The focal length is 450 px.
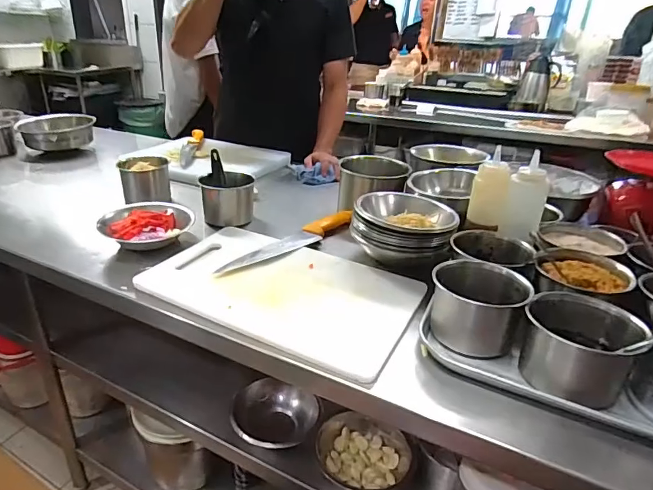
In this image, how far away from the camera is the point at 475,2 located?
233.4 centimetres

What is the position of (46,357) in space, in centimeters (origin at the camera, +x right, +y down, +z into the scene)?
(-67.5, 27.1, 101.6)

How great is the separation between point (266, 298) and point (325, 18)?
3.318 feet

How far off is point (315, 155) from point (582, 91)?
1.55 meters

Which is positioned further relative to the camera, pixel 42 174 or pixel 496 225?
pixel 42 174

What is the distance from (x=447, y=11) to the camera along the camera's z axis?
2.42 m

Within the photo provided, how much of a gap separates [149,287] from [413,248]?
1.420ft

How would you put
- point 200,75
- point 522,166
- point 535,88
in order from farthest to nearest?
1. point 535,88
2. point 200,75
3. point 522,166

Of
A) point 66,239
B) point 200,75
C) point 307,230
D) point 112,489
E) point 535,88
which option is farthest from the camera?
point 535,88

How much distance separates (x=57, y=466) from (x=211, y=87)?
54.17 inches

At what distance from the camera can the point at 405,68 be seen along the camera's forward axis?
8.159 feet

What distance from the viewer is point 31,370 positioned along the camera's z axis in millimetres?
1204

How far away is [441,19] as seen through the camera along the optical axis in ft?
8.12

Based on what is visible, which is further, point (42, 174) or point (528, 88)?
point (528, 88)

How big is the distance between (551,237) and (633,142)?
143.2 cm

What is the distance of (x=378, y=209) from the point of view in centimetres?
80.8

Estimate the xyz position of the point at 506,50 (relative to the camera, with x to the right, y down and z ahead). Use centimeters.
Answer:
(90.3, -98.3, 235.6)

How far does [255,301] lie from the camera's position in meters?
0.68

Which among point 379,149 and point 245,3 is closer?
point 245,3

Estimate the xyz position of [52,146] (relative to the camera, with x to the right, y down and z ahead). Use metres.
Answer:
(-0.811, -0.293, 1.252)

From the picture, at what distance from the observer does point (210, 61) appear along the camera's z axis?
162.0 centimetres

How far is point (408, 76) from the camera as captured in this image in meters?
2.47

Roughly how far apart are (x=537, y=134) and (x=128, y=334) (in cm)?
172.3
